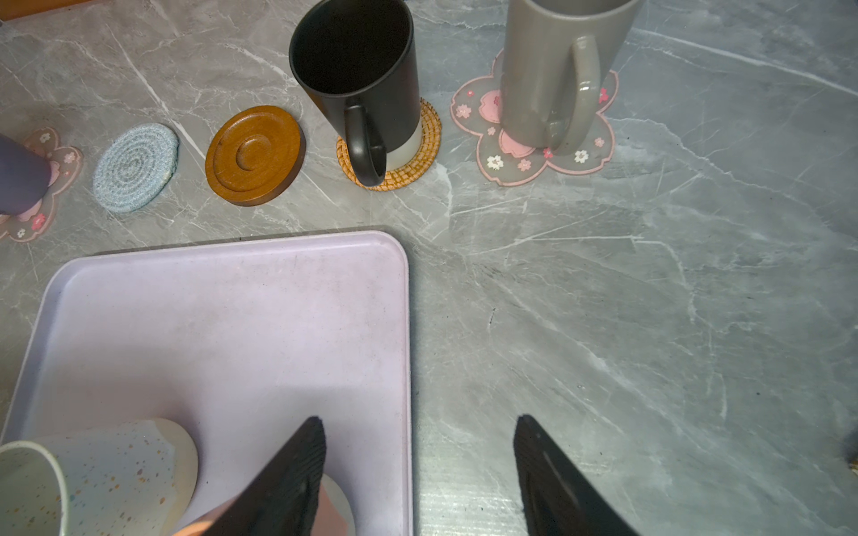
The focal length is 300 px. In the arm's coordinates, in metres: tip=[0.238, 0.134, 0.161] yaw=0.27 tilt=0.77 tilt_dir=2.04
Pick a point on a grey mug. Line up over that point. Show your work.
Grey mug: at (564, 36)
Spot straight below the gripper: (452, 385)
Error right in the picture ≈ 0.081 m
Error up in the picture ≈ 0.189 m
Picture right, in the arm's axes = (cos(yaw), sin(yaw)) = (cos(0.27), sin(0.27)) = (0.964, 0.267)
Picture up, in the arm's axes = (-sin(yaw), cos(yaw)) = (-0.267, 0.964)
Move = error right · picture right + error up · picture up = 0.081 · (0.964, 0.267) + 0.189 · (-0.267, 0.964) = (0.028, 0.204) m
New position = tip + move = (0.238, 0.134) + (0.028, 0.204) = (0.266, 0.338) m
Distance to move = √(0.028² + 0.204²) = 0.206 m
Lined up before the move (within 0.02 m)? 0.206 ≥ 0.02, so no
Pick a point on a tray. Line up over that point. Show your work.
Tray: at (239, 337)
Spot straight below the gripper: (452, 385)
Error right in the picture ≈ -0.190 m
Error up in the picture ≈ 0.036 m
Picture right, in the arm's axes = (cos(yaw), sin(yaw)) = (cos(0.27), sin(0.27)) = (0.964, 0.267)
Picture up, in the arm's axes = (-sin(yaw), cos(yaw)) = (-0.267, 0.964)
Move = error right · picture right + error up · picture up = -0.190 · (0.964, 0.267) + 0.036 · (-0.267, 0.964) = (-0.193, -0.016) m
New position = tip + move = (0.238, 0.134) + (-0.193, -0.016) = (0.045, 0.118) m
Distance to move = √((-0.193)² + (-0.016)²) = 0.194 m
Lined up before the move (within 0.02 m)? 0.194 ≥ 0.02, so no
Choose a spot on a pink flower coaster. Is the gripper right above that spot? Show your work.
Pink flower coaster: at (511, 162)
Spot straight below the gripper: (452, 385)
Error right in the picture ≈ 0.060 m
Error up in the picture ≈ 0.179 m
Picture right, in the arm's axes = (cos(yaw), sin(yaw)) = (cos(0.27), sin(0.27)) = (0.964, 0.267)
Picture up, in the arm's axes = (-sin(yaw), cos(yaw)) = (-0.267, 0.964)
Move = error right · picture right + error up · picture up = 0.060 · (0.964, 0.267) + 0.179 · (-0.267, 0.964) = (0.010, 0.189) m
New position = tip + move = (0.238, 0.134) + (0.010, 0.189) = (0.248, 0.323) m
Distance to move = √(0.010² + 0.189²) = 0.189 m
Lined up (within 0.02 m)? 0.189 ≥ 0.02, so no
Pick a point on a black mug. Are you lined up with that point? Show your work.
Black mug: at (353, 58)
Spot straight below the gripper: (452, 385)
Error right in the picture ≈ -0.068 m
Error up in the picture ≈ 0.243 m
Picture right, in the arm's axes = (cos(yaw), sin(yaw)) = (cos(0.27), sin(0.27)) = (0.964, 0.267)
Picture up, in the arm's axes = (-sin(yaw), cos(yaw)) = (-0.267, 0.964)
Move = error right · picture right + error up · picture up = -0.068 · (0.964, 0.267) + 0.243 · (-0.267, 0.964) = (-0.130, 0.216) m
New position = tip + move = (0.238, 0.134) + (-0.130, 0.216) = (0.108, 0.350) m
Distance to move = √((-0.130)² + 0.216²) = 0.252 m
Lined up (within 0.02 m)? 0.252 ≥ 0.02, so no
